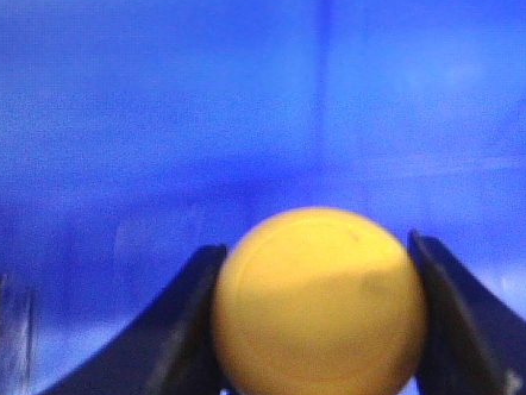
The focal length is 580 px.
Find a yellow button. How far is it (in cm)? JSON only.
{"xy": [319, 311], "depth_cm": 9.4}
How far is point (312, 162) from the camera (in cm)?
20.8
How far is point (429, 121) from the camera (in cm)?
19.0
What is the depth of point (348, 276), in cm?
9.9
